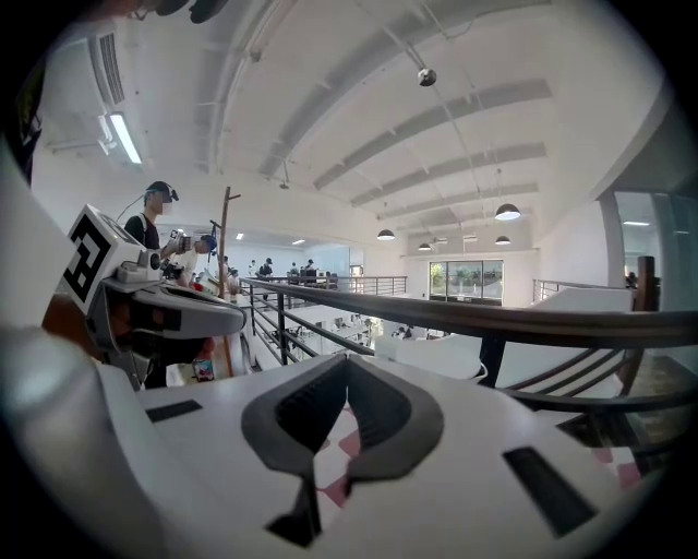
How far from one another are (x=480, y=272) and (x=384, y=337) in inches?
279.09

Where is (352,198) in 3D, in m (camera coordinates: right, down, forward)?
(0.093, -2.728, 5.488)

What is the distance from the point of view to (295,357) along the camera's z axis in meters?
1.194

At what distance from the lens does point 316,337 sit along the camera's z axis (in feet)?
17.115

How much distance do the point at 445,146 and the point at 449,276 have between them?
4.866 m

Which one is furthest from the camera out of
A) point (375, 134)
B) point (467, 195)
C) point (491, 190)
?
point (467, 195)

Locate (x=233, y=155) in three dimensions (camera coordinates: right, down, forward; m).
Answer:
(-2.486, -2.568, 2.616)

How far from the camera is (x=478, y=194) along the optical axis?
3.899 metres

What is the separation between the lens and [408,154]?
311.6 centimetres

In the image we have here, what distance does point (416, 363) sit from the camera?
219mm

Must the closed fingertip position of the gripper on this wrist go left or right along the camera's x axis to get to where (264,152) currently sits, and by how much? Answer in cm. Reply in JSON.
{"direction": "left", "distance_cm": 179.9}

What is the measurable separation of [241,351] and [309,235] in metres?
3.570

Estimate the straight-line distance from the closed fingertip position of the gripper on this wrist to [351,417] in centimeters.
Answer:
39.4

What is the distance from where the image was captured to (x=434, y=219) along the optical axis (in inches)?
231.89

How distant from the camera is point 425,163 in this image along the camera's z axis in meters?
3.359

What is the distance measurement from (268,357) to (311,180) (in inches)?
181.60

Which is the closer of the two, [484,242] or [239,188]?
[239,188]

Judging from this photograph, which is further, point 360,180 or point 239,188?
point 360,180

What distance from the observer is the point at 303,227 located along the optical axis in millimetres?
4638

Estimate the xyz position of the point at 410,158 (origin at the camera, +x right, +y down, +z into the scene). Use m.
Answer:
(1.415, -2.733, 3.259)

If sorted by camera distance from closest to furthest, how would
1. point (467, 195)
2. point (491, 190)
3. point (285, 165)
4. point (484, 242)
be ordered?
point (285, 165) < point (491, 190) < point (467, 195) < point (484, 242)

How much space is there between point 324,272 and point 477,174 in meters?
5.443

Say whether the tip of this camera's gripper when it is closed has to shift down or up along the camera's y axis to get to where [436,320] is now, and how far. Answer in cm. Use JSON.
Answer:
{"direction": "down", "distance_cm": 7.2}

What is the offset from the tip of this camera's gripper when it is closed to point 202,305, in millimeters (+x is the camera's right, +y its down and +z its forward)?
(-125, -27, 10)

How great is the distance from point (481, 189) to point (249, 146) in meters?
6.003

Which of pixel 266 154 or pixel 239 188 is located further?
pixel 239 188

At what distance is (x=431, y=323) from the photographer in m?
0.433
